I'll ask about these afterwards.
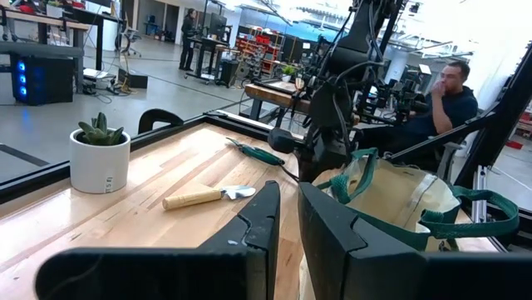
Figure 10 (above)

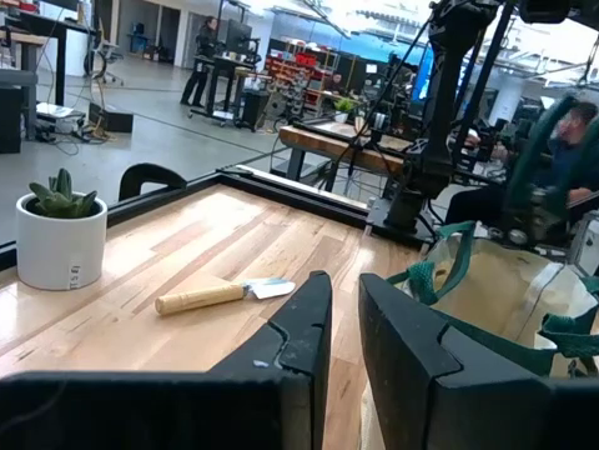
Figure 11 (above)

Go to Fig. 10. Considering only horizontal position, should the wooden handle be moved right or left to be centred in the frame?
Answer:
right
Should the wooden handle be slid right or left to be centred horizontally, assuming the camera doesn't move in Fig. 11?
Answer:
right
